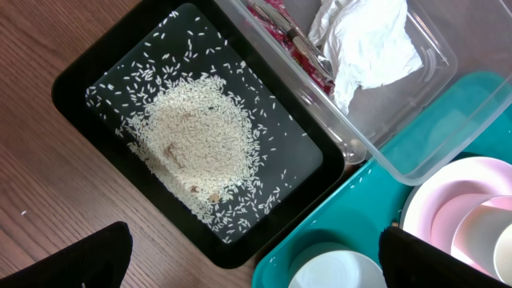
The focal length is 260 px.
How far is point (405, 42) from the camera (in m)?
0.30
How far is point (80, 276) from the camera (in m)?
0.07
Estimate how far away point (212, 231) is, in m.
0.32
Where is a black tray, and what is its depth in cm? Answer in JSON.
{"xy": [100, 59], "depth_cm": 27.5}
